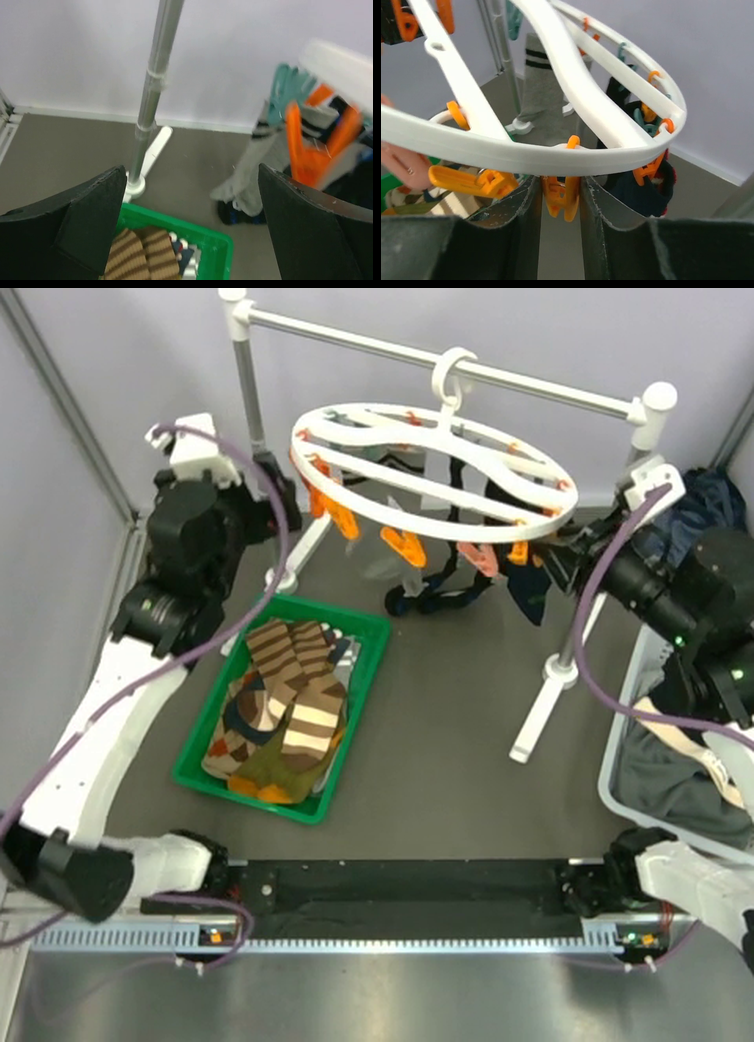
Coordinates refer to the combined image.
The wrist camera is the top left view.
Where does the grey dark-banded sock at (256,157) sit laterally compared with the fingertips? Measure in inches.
right 3.6 inches
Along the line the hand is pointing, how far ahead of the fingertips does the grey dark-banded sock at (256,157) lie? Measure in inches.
around 4.2 inches
